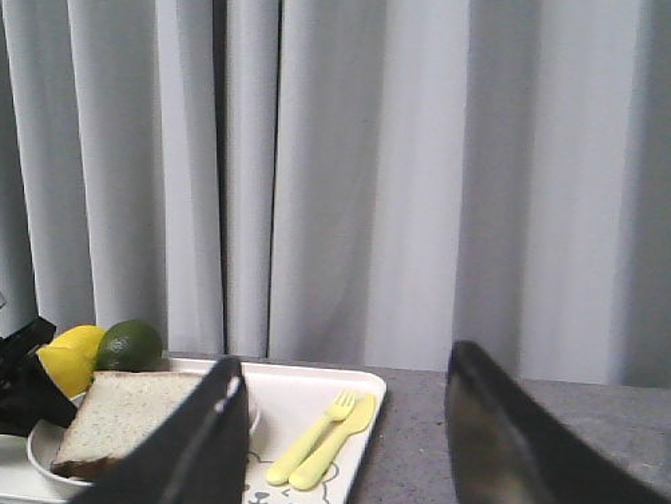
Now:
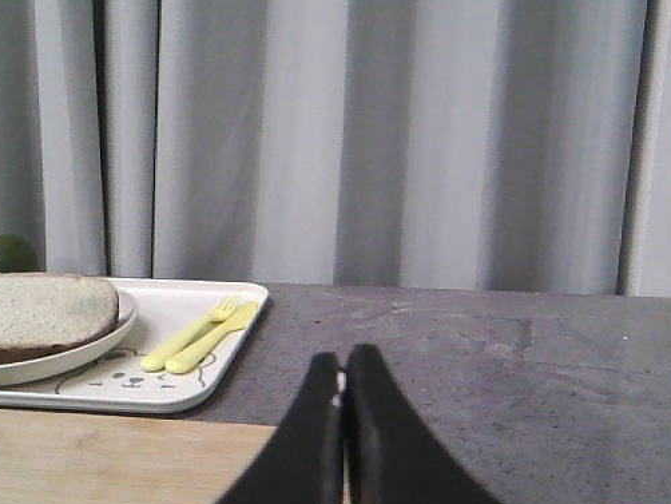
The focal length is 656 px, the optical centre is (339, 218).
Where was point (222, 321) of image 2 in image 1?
[342, 421]
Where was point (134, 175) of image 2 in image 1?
[251, 258]
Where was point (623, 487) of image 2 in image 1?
out of view
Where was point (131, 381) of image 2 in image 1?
[257, 497]
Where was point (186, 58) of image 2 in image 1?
[303, 144]
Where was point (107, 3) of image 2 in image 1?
[228, 93]
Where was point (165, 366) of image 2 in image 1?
[289, 480]
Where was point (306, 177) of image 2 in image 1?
[422, 259]
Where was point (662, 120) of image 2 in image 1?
out of view
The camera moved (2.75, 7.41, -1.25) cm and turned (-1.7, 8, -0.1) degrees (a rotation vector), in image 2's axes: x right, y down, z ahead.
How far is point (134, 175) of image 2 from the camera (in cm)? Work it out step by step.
Match in image 1: (251, 258)
Lens distortion: small
Without the rotation = (251, 258) rotated by (1.7, -8, 0.1) degrees = (155, 239)
Shift in y = 239 − 175 = 64 px
Pixels from centre = 239 − 218 = 21 px
Depth = (focal length × move down − pixels from centre × move ahead) ÷ shift = (656 × 7.41 − 21 × (-1.25)) ÷ 64 = (4860.96 − (-26.25)) ÷ 64 = 4887.21 ÷ 64 = 76.4 cm
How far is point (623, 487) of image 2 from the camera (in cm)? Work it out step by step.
Match in image 1: out of view, so can't triangulate
Depth by eye ≈ 40.1 cm
